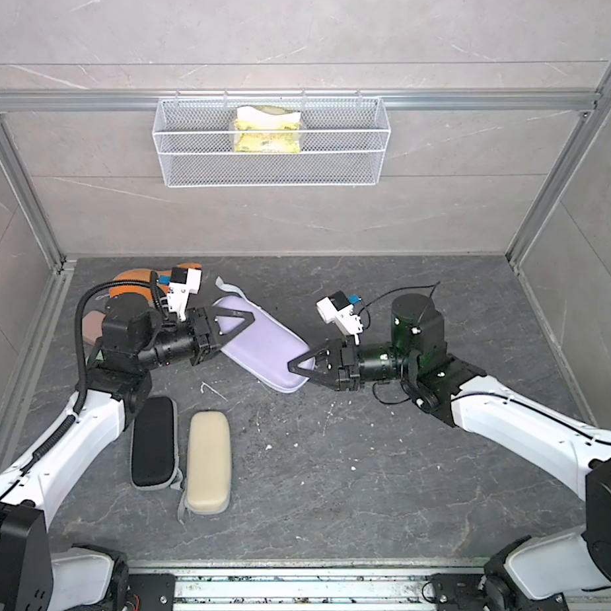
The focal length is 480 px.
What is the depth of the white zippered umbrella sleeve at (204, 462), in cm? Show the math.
Edges: (204, 410), (204, 515)
Physical size ≈ 18.2 cm
Size in pixels = 515 - 410 = 105 px
Depth = focal length · physical size / size in pixels = 480 · 18.2 / 105 = 83.2 cm
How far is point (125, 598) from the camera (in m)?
0.695
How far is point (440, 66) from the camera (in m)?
0.897
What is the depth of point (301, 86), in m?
0.930
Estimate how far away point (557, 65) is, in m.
0.904
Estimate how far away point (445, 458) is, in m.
0.903
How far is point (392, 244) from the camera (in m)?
1.242
